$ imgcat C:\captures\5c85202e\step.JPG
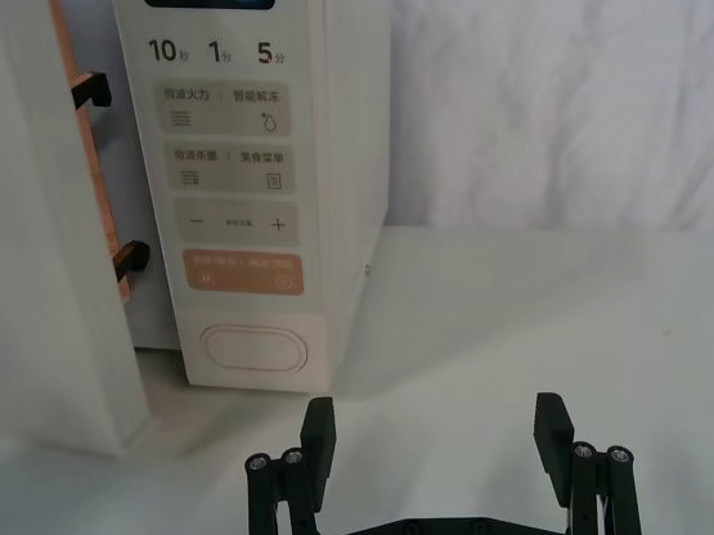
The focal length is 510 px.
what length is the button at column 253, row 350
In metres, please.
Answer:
About 0.055 metres, I think.
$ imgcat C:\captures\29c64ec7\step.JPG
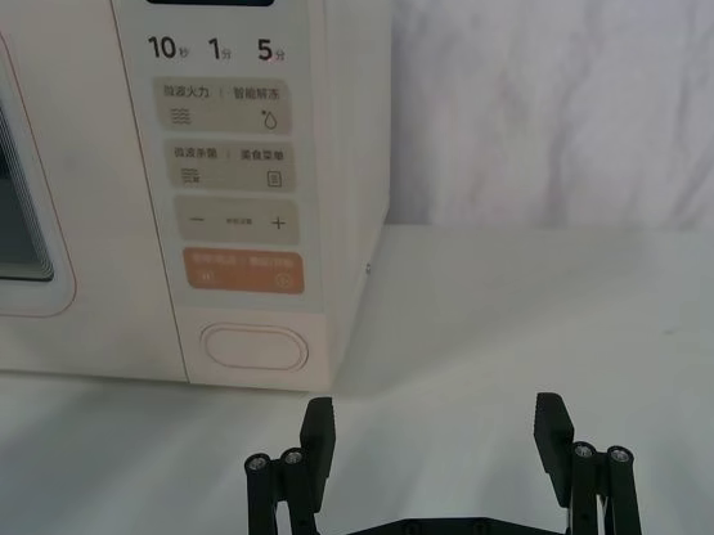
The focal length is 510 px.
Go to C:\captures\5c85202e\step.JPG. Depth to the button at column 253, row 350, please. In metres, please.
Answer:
Its depth is about 0.267 metres.
